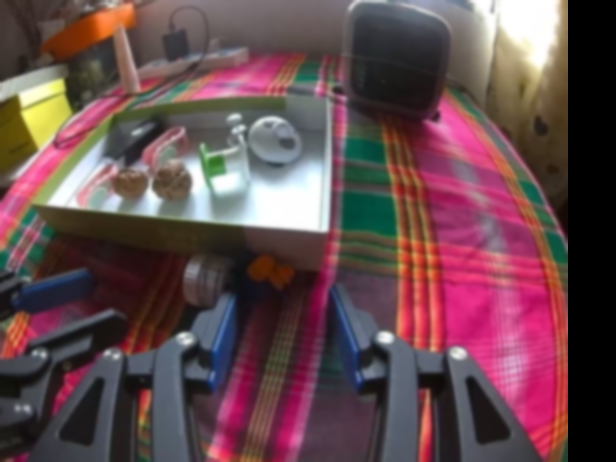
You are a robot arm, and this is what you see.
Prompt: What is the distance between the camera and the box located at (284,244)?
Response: 117 mm.

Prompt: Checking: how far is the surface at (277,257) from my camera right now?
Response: 125 mm.

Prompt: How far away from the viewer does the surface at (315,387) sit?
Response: 99 mm.

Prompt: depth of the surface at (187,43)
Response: 395 mm.

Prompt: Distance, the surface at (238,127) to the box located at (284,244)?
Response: 123 mm.

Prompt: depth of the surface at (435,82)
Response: 190 mm.

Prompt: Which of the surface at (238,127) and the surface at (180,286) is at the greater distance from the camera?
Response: The surface at (238,127).

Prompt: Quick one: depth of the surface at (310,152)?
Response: 198 mm.

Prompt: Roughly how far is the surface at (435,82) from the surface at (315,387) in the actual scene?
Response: 278 mm.

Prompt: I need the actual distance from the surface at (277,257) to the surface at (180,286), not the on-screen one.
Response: 58 mm.

